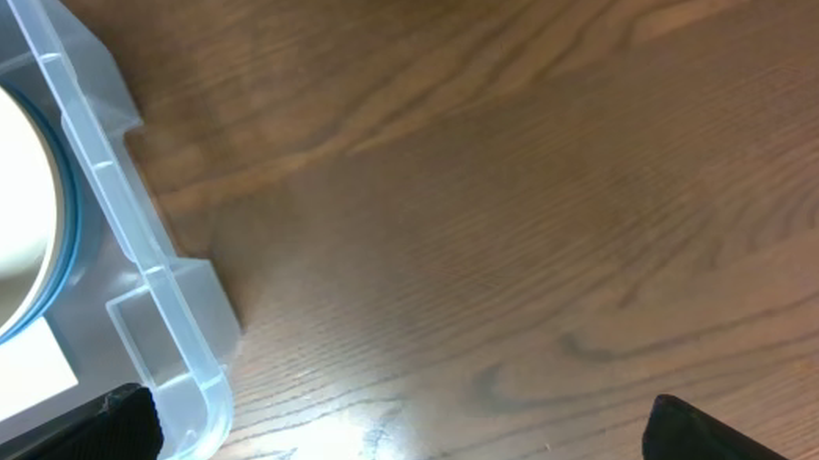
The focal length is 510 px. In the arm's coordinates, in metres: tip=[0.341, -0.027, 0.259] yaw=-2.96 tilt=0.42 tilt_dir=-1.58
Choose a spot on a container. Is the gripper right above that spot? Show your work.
Container: pixel (141, 324)
Where the gripper would land: (363, 290)
Gap right in the image ≈ -0.151 m
Gap up in the image ≈ -0.022 m
Image right, in the arm's axes = (cos(yaw), sin(yaw)) = (cos(-2.96), sin(-2.96)) = (-0.984, -0.181)
Image up, in the arm's axes = (-sin(yaw), cos(yaw)) = (0.181, -0.984)
Move = gap right · image right + gap up · image up = -0.151 · (-0.984, -0.181) + (-0.022) · (0.181, -0.984) = (0.145, 0.049) m
Target = tip + move = (0.341, -0.027) + (0.145, 0.049) = (0.486, 0.022) m
Length of the move = √(0.145² + 0.049²) = 0.153 m
Lined up (within 0.02 m)? 0.153 ≥ 0.02, so no
